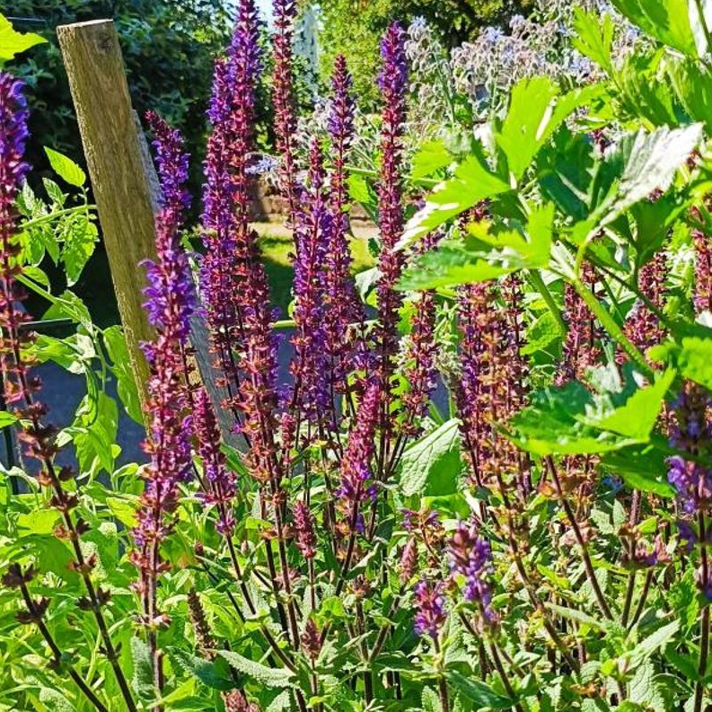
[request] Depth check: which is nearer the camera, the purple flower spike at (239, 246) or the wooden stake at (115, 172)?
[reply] the purple flower spike
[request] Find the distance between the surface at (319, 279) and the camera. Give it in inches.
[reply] about 25.3 inches
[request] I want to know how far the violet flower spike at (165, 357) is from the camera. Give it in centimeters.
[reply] about 53.3 centimeters
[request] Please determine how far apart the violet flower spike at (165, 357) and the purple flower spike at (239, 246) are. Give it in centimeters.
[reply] about 12.3 centimeters
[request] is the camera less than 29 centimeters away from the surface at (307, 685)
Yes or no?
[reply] no
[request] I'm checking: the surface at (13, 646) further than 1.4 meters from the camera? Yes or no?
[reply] no
